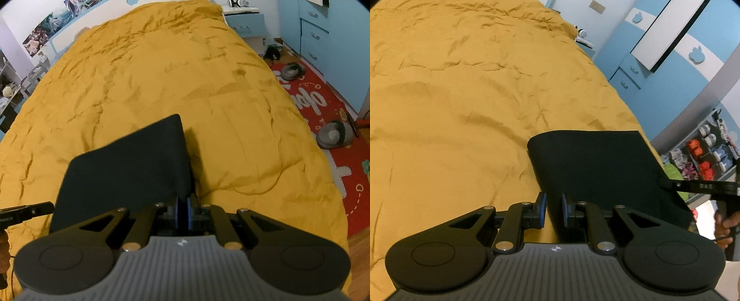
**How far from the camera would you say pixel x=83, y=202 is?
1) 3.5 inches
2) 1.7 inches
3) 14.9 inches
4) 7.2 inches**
4

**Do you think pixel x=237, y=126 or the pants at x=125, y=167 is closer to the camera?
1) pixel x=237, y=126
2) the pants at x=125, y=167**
2

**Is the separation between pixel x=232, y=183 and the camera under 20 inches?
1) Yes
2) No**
1

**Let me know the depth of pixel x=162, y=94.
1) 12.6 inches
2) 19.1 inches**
1

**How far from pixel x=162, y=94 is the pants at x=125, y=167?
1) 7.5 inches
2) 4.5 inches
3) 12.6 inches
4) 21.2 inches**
1

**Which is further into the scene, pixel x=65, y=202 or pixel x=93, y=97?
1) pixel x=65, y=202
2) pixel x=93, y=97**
2

